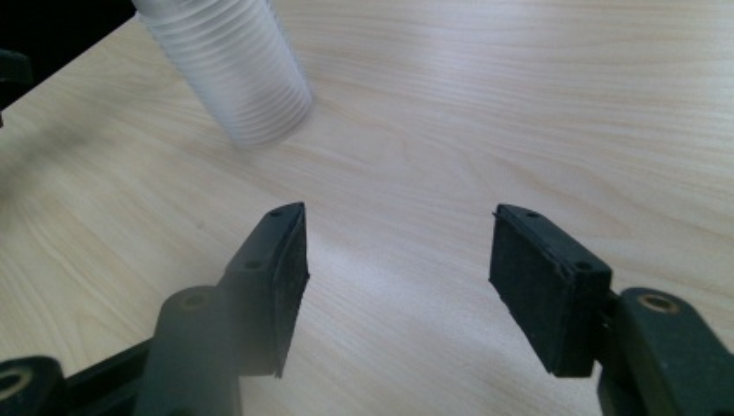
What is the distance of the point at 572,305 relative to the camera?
6.9 centimetres

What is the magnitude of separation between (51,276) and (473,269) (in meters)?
0.263

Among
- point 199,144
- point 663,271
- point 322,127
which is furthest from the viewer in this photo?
point 199,144

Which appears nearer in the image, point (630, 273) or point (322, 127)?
point (630, 273)

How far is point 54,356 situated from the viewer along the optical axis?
20.2 centimetres

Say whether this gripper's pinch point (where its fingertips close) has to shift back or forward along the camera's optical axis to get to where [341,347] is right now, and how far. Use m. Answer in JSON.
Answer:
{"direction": "forward", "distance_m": 0.048}

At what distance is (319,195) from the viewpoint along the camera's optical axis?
21.6 centimetres

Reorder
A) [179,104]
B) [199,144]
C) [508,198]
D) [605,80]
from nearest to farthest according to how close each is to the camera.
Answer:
1. [508,198]
2. [605,80]
3. [199,144]
4. [179,104]

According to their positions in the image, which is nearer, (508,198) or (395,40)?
(508,198)

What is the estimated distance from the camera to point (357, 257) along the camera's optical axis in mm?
185

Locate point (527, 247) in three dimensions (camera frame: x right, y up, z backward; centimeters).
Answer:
(3.5, -0.9, -8.2)

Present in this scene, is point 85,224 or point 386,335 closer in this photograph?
point 386,335

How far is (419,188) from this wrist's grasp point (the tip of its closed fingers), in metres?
0.090

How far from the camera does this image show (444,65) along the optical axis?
0.253m

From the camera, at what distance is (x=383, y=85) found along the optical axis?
259 millimetres

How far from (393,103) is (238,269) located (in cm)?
19.6

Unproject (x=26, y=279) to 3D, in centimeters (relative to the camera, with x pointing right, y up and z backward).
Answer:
(-22.3, -4.8, -24.6)

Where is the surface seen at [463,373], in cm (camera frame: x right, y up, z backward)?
(3.6, -6.3, -14.2)

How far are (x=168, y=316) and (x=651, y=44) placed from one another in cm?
26.9

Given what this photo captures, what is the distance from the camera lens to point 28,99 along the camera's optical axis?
44.0 cm

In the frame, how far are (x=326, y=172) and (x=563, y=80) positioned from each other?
0.481 feet

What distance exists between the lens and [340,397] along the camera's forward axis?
0.488 feet

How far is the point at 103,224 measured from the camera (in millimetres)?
258

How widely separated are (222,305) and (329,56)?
0.895ft

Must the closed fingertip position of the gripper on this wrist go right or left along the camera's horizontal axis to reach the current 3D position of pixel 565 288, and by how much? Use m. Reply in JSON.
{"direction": "right", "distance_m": 0.028}

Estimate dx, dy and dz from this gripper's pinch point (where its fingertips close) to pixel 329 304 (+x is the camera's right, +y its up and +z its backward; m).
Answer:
(-0.026, -0.038, -0.062)
